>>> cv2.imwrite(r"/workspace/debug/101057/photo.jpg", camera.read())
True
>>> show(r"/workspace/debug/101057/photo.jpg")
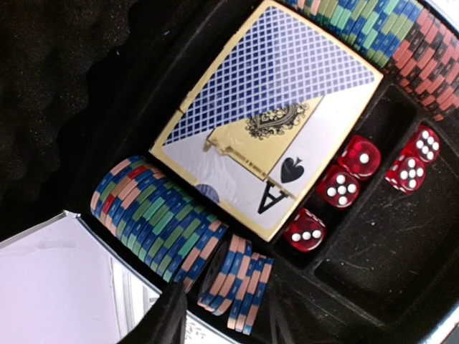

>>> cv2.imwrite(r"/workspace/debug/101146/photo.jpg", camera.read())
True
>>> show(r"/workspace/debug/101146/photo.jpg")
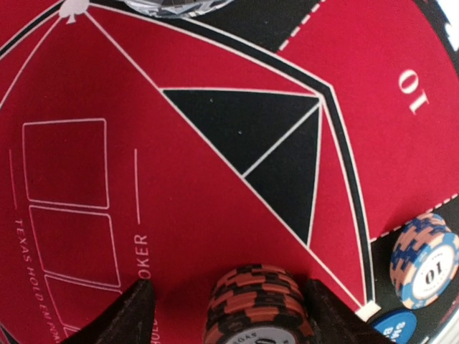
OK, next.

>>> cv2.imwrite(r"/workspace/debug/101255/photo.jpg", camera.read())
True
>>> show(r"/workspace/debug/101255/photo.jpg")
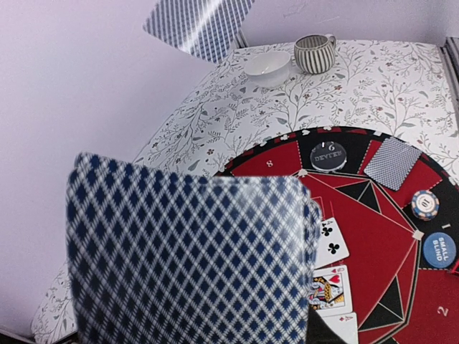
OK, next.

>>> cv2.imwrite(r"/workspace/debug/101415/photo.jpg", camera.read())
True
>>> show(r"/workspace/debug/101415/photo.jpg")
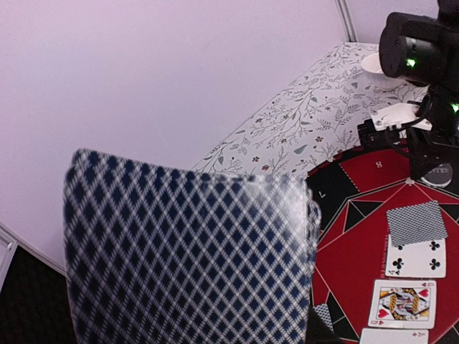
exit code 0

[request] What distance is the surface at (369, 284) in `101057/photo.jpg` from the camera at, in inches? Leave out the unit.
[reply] 4.5
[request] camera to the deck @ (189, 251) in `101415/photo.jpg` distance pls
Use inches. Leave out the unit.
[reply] 2.1
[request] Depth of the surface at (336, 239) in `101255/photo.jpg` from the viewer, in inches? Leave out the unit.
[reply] 11.4
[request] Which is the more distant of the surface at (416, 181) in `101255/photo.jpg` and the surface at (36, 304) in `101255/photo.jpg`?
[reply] surface at (36, 304) in `101255/photo.jpg`
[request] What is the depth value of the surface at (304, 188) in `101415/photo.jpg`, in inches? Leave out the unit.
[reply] 2.4
